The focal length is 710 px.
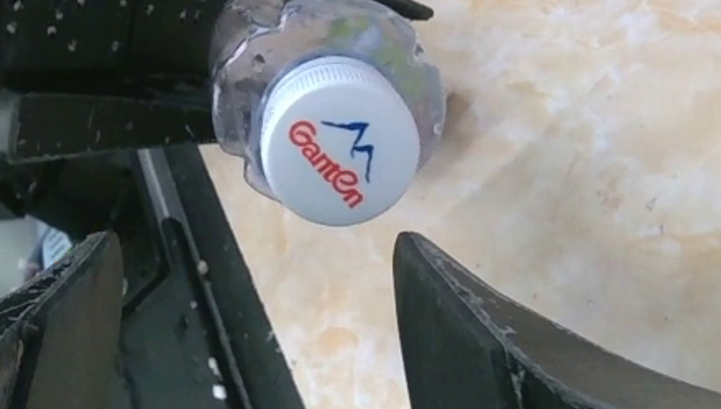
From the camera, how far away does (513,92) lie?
1.173ft

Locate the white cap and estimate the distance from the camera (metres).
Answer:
[334,143], 0.137 metres

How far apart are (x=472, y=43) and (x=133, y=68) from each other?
8.45 inches

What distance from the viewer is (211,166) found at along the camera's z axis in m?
0.48

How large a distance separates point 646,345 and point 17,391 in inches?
9.48

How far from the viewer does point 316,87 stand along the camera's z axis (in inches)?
5.23

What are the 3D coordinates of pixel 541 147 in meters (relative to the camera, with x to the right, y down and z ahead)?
(0.081, -0.027, 0.336)

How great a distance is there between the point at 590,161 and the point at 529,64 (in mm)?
67

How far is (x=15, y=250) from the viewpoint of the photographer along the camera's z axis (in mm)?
586

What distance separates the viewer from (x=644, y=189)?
0.30 metres

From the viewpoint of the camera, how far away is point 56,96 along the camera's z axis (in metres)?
0.19

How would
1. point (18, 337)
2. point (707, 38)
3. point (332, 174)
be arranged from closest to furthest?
point (18, 337)
point (332, 174)
point (707, 38)

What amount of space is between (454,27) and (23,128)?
0.27 m

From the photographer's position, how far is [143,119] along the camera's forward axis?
20.8 centimetres

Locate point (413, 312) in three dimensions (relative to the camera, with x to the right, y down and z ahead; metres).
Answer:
(0.009, 0.019, 0.133)

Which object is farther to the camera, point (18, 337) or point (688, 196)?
point (688, 196)

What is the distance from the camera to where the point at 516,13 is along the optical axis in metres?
0.38

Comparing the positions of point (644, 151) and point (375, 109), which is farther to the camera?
point (644, 151)
